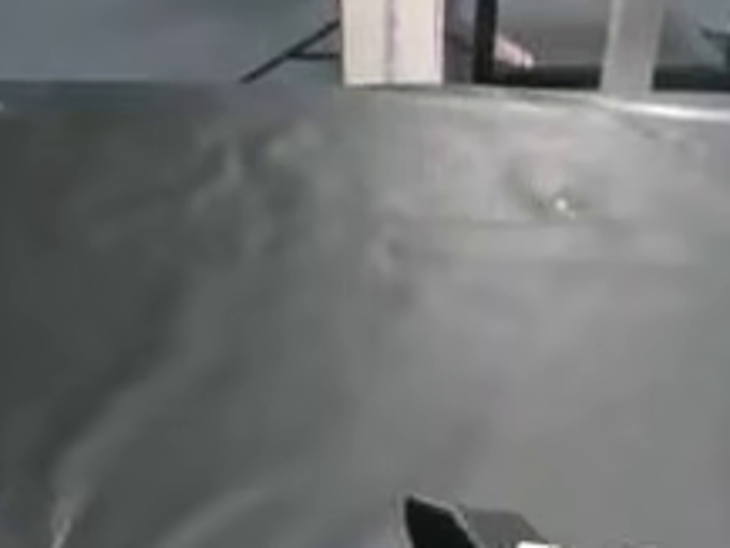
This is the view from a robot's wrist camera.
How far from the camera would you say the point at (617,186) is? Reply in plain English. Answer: The point at (617,186) has a depth from the camera of 0.489 metres.
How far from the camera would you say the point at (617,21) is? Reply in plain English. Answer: The point at (617,21) has a depth from the camera of 1.440 metres.
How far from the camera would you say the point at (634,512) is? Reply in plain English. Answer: The point at (634,512) has a depth from the camera of 0.330 metres.
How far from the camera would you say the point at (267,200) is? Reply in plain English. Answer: The point at (267,200) has a depth from the camera of 0.476 metres.
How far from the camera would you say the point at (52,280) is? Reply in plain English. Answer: The point at (52,280) has a depth from the camera of 0.421 metres.
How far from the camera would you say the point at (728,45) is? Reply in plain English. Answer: The point at (728,45) has a depth from the camera of 2.476 metres.
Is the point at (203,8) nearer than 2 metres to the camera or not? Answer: no
